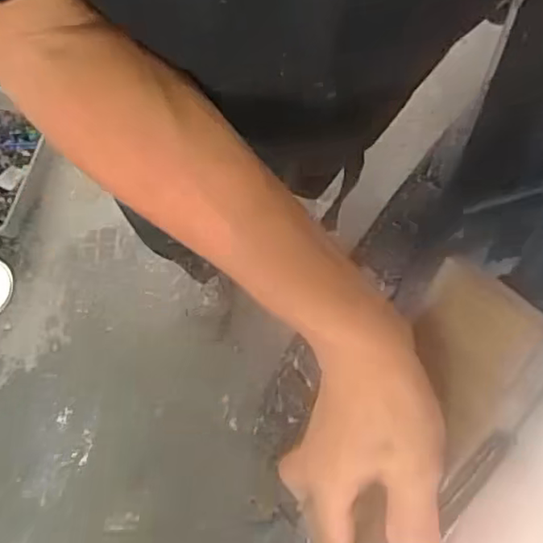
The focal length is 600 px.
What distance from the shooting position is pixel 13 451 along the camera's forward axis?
135.4 cm

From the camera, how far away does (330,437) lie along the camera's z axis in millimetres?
314

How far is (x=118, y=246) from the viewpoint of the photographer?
4.962 feet

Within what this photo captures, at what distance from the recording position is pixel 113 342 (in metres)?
1.434

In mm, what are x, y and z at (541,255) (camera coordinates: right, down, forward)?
(137, -9, 330)

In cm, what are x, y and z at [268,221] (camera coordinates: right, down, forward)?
(-0.4, -2.6, 31.1)

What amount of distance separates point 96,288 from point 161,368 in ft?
0.901

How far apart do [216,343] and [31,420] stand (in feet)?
1.566

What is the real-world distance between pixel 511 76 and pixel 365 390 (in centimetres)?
24.6

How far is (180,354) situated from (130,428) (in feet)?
0.673

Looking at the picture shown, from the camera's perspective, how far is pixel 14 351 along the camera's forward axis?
4.625ft

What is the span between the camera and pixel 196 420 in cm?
136.6

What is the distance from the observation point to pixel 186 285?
1475mm

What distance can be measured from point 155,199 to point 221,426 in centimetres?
112.5

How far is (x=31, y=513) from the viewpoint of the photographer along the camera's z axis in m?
1.352

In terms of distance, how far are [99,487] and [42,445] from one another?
179mm

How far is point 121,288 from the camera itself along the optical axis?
1.478 m

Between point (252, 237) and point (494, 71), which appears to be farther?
point (494, 71)

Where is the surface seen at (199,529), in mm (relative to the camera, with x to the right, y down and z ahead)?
(-162, 544, 1259)
